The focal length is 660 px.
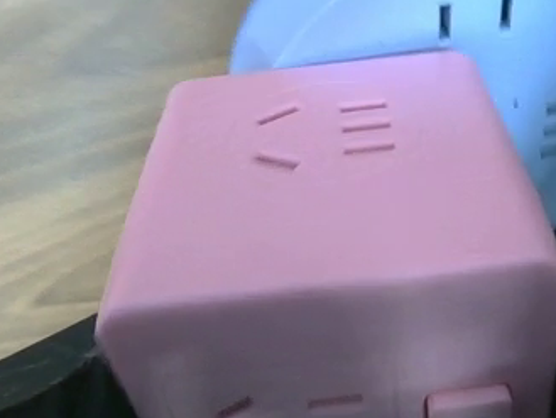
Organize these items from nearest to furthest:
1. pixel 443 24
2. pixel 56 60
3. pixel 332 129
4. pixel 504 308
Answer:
pixel 504 308 → pixel 332 129 → pixel 443 24 → pixel 56 60

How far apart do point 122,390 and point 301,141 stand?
0.046 m

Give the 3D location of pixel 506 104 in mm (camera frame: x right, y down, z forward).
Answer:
(51, -24, 143)

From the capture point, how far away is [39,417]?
0.251 feet

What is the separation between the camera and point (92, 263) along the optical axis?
220 millimetres

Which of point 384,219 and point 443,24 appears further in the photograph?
point 443,24

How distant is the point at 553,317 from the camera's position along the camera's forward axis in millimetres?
84

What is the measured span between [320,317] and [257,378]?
0.014 metres

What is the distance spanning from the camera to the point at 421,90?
117 mm

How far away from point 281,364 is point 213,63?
0.364ft

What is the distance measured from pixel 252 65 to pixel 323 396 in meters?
0.080

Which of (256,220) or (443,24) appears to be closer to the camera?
(256,220)

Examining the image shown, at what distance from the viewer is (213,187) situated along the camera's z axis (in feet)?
0.336

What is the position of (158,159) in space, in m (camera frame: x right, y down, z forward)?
(-0.019, -0.008, 0.111)

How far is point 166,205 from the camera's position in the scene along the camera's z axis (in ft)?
0.331

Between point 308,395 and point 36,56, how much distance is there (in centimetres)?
13.1

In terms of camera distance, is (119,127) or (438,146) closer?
(438,146)

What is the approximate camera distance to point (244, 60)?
0.150 m

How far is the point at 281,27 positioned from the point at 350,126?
4.1 centimetres

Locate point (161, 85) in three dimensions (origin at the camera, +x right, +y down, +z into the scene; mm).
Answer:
(-31, -34, 186)

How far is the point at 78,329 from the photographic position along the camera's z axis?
0.108 m

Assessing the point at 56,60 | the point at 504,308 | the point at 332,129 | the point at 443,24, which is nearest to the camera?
the point at 504,308

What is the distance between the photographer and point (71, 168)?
0.202 meters
